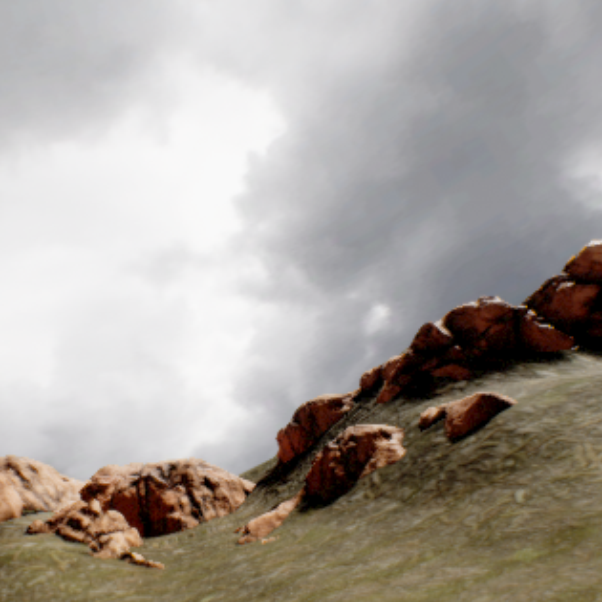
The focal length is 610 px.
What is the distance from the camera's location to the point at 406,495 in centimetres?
2522

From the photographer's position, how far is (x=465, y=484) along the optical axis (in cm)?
2326

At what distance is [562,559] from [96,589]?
19444 mm

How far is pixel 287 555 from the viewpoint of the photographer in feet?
78.6

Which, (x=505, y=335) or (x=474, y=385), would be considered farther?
(x=505, y=335)

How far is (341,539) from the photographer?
23.2 m

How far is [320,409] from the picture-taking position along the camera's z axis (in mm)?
45831

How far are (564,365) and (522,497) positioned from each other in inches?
692

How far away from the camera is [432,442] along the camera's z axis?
28.5 metres

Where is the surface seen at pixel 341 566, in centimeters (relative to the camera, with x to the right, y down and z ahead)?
(123, 876, 1966)

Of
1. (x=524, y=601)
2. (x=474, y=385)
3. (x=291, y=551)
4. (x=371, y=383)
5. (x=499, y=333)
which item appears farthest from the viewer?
(x=371, y=383)

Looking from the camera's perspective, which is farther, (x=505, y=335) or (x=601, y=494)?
(x=505, y=335)

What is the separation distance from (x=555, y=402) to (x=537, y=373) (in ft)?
26.6

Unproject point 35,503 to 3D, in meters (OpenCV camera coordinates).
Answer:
(-28.76, 22.11, 61.58)

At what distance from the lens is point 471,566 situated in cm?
1597

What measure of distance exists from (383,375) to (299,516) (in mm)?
15493

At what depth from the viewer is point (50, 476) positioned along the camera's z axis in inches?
2704

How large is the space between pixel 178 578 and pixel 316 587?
35.0 feet

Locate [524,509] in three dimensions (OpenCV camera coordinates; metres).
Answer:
(6.52, 6.31, 18.72)

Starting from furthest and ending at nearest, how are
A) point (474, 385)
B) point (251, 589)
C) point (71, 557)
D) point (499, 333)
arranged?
point (499, 333) > point (474, 385) > point (71, 557) > point (251, 589)

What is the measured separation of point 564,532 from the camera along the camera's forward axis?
16.2 meters

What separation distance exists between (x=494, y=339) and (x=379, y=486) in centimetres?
1388

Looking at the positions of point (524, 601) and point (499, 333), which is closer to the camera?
point (524, 601)
